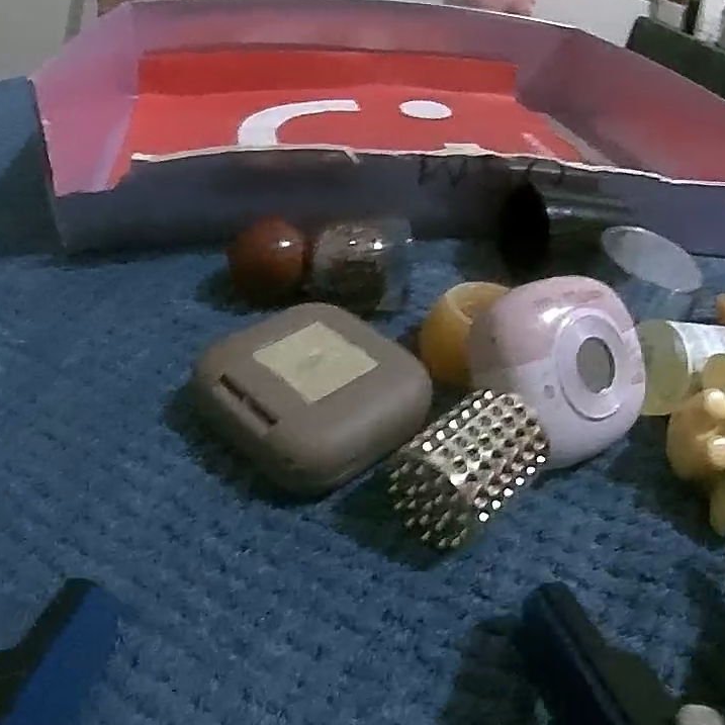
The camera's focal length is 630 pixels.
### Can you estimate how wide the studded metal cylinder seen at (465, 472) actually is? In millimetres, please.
Best guess: 24 millimetres.

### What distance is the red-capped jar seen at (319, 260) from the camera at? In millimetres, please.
186 millimetres or so.

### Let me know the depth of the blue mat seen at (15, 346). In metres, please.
0.18 metres.

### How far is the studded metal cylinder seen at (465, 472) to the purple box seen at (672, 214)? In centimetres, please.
roughly 19 centimetres

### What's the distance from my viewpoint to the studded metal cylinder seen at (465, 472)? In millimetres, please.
Estimated at 123 millimetres.

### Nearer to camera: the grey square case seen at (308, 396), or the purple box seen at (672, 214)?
The grey square case is nearer the lens.

